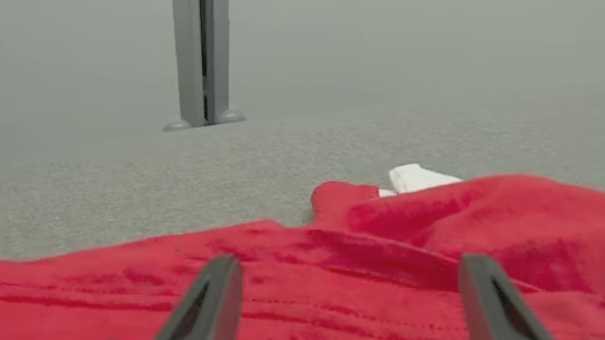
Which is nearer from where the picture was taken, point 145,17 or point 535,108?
point 535,108

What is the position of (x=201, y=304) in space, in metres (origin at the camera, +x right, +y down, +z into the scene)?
(-0.017, 0.022, 0.093)

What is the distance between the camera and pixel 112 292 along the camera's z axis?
18.5 centimetres

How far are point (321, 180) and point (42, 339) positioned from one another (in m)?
0.178

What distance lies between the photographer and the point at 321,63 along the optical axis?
72.2cm

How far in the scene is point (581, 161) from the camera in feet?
1.233

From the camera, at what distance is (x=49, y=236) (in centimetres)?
26.6

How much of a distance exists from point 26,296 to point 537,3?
82.0 cm

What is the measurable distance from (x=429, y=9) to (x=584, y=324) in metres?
0.662

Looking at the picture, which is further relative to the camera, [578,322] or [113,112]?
[113,112]

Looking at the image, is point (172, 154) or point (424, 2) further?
point (424, 2)

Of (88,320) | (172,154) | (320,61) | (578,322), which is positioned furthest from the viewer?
(320,61)

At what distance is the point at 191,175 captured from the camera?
321mm

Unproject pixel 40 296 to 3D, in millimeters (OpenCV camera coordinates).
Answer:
(-83, 41, 181)

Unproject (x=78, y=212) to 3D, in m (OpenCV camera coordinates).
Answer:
(-0.112, 0.022, 0.286)

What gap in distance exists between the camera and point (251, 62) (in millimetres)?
684

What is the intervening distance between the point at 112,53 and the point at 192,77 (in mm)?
89

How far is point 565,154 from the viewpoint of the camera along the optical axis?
1.243 feet

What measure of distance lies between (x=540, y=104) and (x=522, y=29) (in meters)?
0.405

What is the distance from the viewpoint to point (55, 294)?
18.2cm

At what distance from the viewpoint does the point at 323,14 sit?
0.685 metres

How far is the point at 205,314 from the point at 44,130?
0.570 metres

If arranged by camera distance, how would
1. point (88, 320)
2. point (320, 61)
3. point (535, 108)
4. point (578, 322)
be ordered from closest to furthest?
1. point (578, 322)
2. point (88, 320)
3. point (535, 108)
4. point (320, 61)
